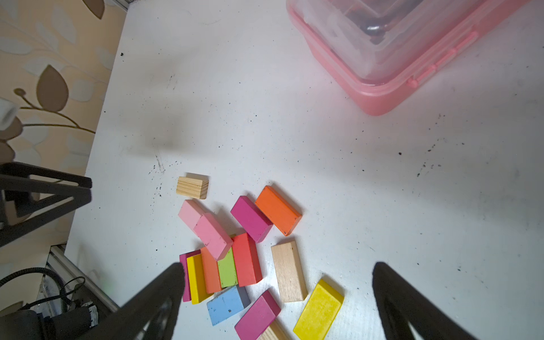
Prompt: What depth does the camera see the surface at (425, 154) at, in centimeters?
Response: 20.1 centimeters

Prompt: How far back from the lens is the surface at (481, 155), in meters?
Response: 0.182 meters

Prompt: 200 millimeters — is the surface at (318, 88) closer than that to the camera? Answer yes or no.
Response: No

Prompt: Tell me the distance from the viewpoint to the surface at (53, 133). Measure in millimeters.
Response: 524 millimeters

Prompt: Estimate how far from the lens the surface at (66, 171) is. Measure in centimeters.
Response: 55.6 centimeters

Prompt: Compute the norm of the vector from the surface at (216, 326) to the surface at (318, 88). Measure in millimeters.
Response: 345 millimeters

